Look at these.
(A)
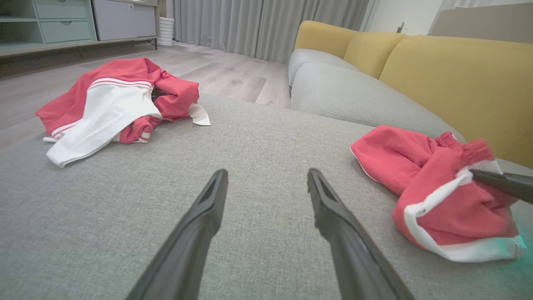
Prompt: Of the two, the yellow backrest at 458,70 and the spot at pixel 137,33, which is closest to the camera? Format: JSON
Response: {"result": "yellow backrest at 458,70"}

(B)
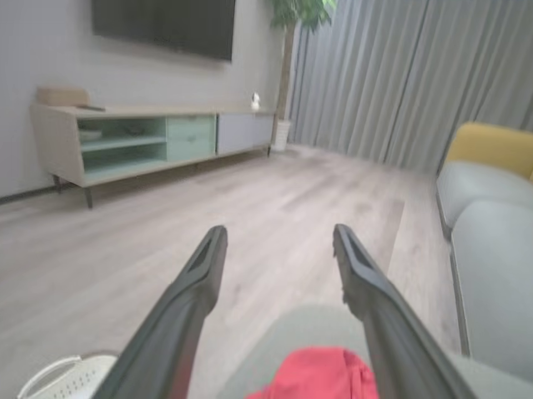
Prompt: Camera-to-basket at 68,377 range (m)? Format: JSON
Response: {"result_m": 0.565}

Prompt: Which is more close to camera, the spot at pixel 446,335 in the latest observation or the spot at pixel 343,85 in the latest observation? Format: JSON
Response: {"result": "spot at pixel 446,335 in the latest observation"}

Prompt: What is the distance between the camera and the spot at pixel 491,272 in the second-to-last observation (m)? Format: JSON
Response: {"result_m": 0.180}

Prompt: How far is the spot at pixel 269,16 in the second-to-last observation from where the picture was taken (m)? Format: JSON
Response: {"result_m": 3.171}

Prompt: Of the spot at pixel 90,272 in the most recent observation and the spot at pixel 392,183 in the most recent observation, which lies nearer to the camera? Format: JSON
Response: {"result": "spot at pixel 90,272 in the most recent observation"}

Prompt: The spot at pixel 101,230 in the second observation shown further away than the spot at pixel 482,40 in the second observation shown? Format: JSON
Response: {"result": false}

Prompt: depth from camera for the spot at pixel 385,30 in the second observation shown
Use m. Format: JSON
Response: {"result_m": 3.111}

